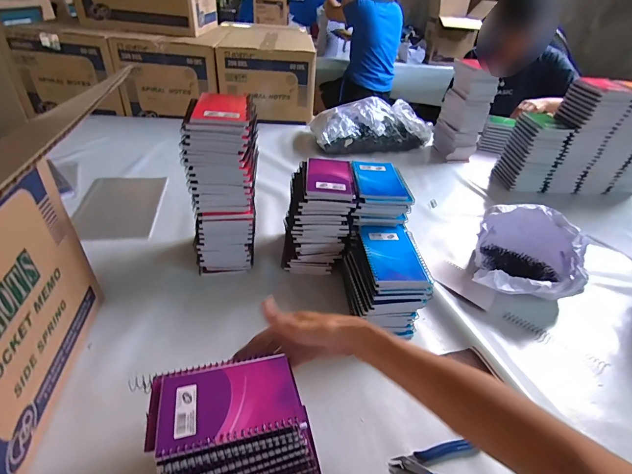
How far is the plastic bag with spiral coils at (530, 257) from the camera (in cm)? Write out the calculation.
Edges: (474, 250), (586, 250)
True span ≈ 21.1 cm
Span in pixels = 586 - 474 = 112 px
Focal length ≈ 340 px
Depth = focal length × true span / span in pixels = 340 × 21.1 / 112 = 64.1 cm
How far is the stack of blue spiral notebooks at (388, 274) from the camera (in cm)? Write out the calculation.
Edges: (399, 224), (399, 336)
True span ≈ 19.0 cm
Span in pixels = 336 - 224 = 112 px
Depth = focal length × true span / span in pixels = 340 × 19.0 / 112 = 57.7 cm
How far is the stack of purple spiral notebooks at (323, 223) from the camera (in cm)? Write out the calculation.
Edges: (329, 159), (309, 274)
True span ≈ 22.5 cm
Span in pixels = √((329 - 309)² + (274 - 159)²) = 117 px
Depth = focal length × true span / span in pixels = 340 × 22.5 / 117 = 65.4 cm
